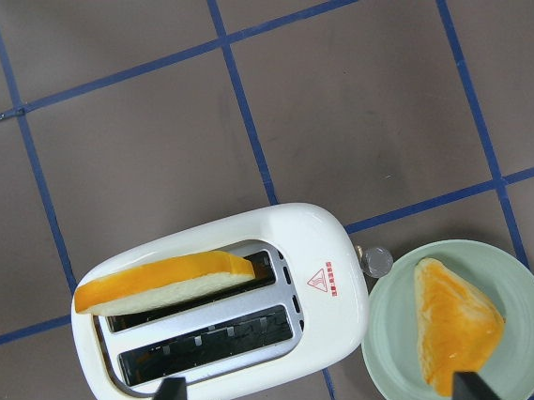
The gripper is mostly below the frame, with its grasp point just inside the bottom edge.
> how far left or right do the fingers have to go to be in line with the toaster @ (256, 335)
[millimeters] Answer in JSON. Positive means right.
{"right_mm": -34}
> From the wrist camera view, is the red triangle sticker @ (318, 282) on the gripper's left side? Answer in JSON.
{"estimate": false}
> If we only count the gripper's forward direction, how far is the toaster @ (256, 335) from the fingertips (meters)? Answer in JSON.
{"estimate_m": 0.170}
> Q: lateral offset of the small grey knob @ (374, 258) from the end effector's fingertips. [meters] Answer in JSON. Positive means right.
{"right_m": 0.057}
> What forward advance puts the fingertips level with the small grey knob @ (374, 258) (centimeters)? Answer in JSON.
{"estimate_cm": 17.8}
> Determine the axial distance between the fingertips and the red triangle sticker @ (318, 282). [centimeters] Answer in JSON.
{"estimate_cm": 15.5}
